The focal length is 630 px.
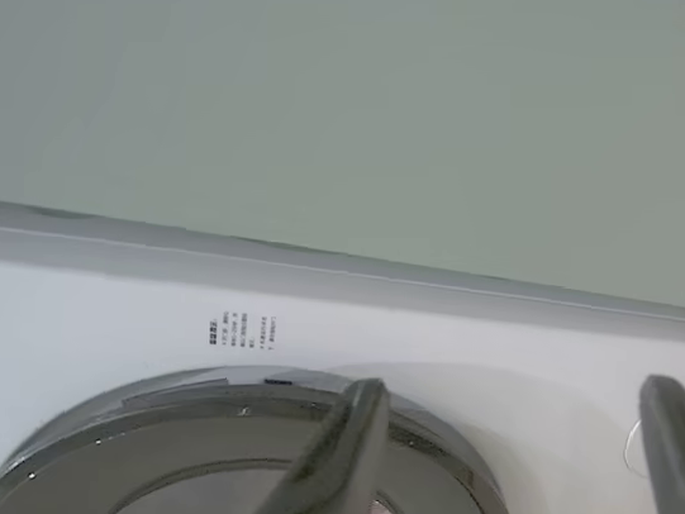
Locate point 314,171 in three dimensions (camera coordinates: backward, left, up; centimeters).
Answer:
(-48.8, 1.8, 6.1)

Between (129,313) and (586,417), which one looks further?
(586,417)

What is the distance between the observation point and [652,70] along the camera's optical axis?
18.05 inches

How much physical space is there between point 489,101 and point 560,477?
0.380 metres

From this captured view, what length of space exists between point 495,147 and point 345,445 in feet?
1.377

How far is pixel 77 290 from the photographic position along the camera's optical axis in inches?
19.86

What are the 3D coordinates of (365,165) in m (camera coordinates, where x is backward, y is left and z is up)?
(-0.486, -0.018, 0.067)

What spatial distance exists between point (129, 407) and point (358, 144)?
10.17 inches

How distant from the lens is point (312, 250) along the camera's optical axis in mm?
511

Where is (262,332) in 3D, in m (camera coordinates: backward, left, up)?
(-0.518, 0.061, -0.061)

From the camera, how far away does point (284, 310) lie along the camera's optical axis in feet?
1.679

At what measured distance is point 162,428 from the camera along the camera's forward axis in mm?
501

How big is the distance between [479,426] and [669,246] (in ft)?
0.793

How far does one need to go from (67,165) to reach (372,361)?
254 millimetres

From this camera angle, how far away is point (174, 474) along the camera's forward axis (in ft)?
1.781

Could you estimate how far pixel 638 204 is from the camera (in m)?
0.496

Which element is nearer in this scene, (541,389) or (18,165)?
(18,165)

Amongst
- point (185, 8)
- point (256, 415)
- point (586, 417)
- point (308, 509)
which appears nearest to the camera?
point (308, 509)

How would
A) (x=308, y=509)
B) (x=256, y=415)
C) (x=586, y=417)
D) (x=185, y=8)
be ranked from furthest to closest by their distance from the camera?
(x=586, y=417) > (x=256, y=415) > (x=185, y=8) > (x=308, y=509)

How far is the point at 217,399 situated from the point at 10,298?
0.509 ft

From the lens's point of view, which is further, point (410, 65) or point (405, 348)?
point (405, 348)

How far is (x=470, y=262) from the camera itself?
51.3cm

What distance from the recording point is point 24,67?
1.519 feet
